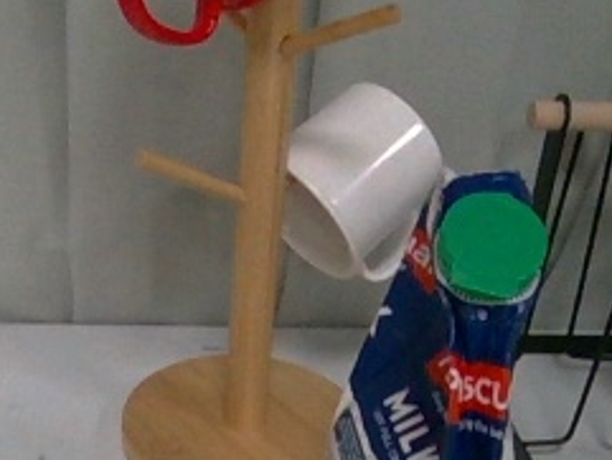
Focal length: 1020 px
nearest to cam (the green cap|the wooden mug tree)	The green cap
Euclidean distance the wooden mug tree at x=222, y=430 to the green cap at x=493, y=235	249 mm
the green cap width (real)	29 mm
